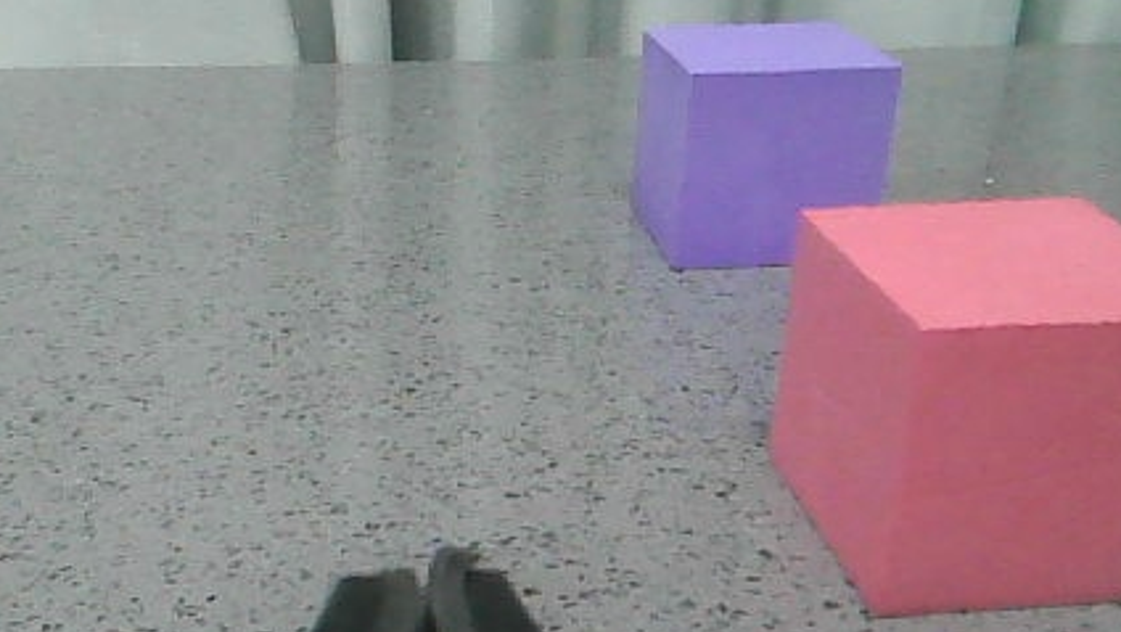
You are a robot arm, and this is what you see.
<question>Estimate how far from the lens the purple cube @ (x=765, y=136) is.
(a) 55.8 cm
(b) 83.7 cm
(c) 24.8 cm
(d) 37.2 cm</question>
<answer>d</answer>
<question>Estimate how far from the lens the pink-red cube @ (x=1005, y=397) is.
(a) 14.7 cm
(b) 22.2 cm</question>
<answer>b</answer>
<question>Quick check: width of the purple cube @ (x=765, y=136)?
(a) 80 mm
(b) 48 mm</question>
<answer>a</answer>
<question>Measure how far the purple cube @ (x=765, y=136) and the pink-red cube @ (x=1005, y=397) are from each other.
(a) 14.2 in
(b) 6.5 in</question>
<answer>b</answer>
